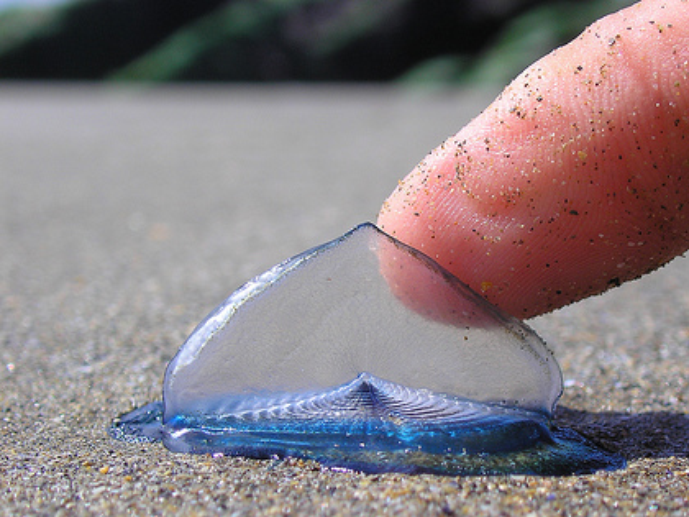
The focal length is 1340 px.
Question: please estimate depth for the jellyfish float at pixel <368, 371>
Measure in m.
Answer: about 0.104 m

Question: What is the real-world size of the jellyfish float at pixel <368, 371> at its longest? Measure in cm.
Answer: about 3.0 cm

